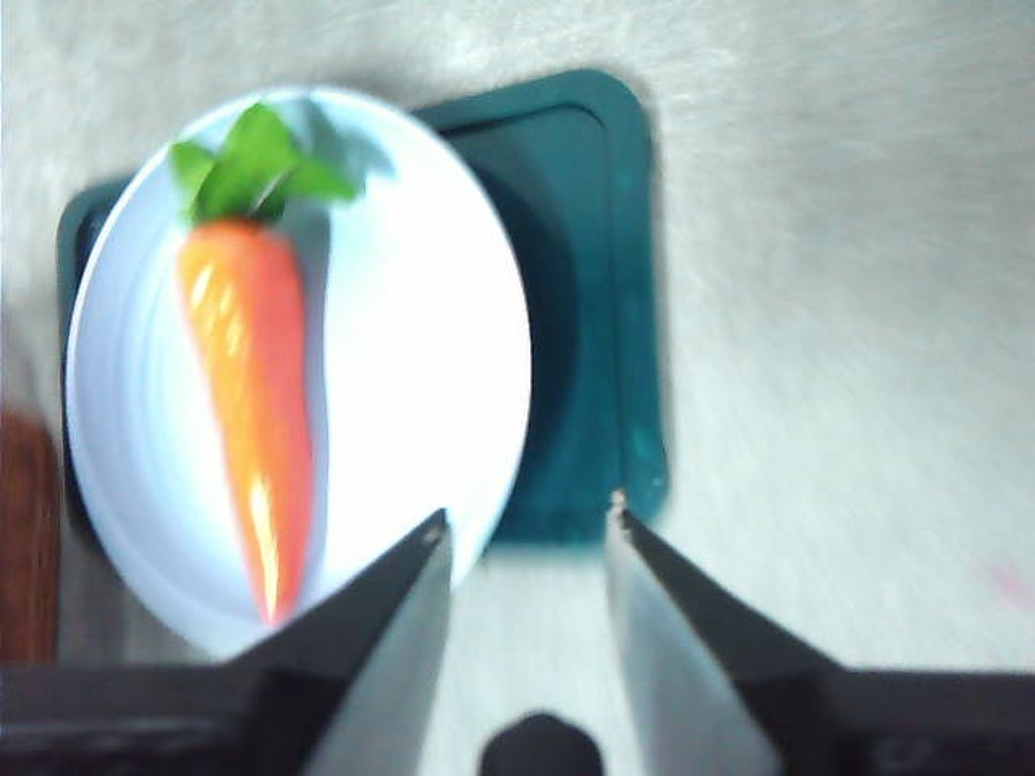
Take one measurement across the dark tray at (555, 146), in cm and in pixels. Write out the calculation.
True span ≈ 14.1 cm
Edges: (525, 83), (603, 511)
Span in pixels = √((603 - 525)² + (511 - 83)²) = 435 px
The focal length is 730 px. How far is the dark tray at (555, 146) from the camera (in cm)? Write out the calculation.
Distance from the camera = focal length × true span / span in pixels = 730 × 14.1 / 435 = 23.7 cm
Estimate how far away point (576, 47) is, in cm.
23.6
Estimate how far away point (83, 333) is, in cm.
28.2
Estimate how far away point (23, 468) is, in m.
0.306
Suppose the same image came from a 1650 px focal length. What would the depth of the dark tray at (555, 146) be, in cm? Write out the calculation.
Distance from the camera = focal length × true span / span in pixels = 1650 × 14.1 / 435 = 53.5 cm
